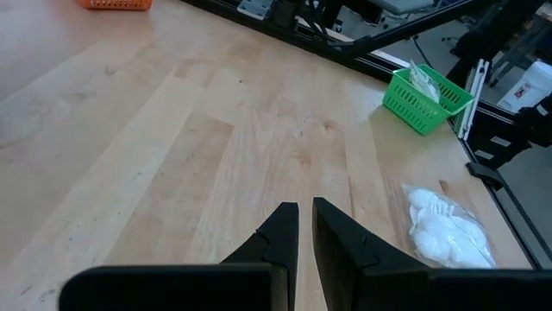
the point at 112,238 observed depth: 19.1cm
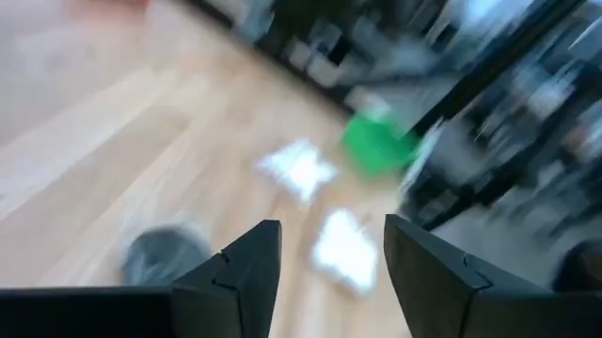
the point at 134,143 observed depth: 32.7cm
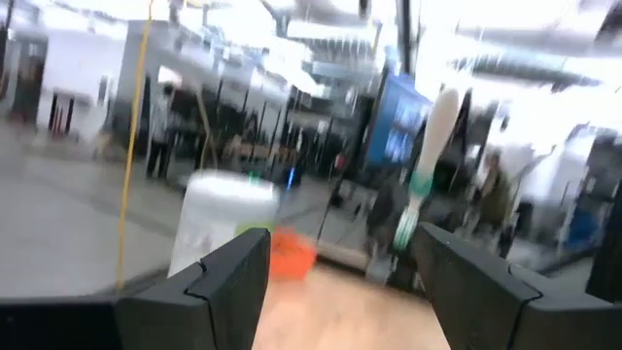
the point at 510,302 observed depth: 6.1cm
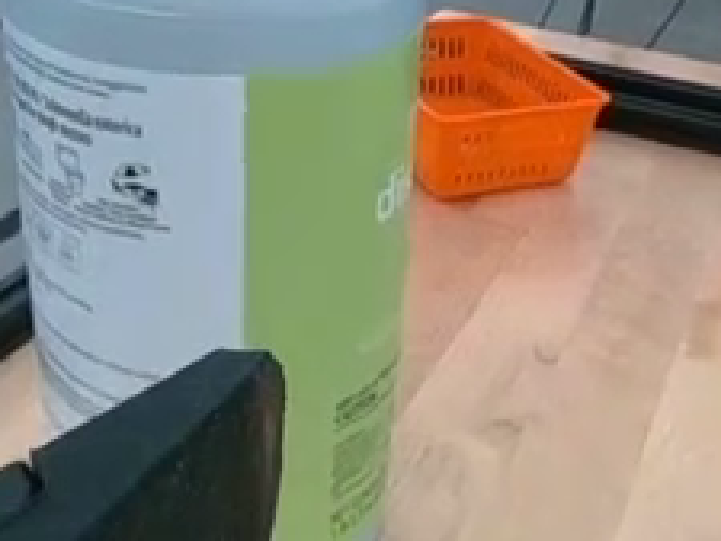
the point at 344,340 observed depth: 29.4cm
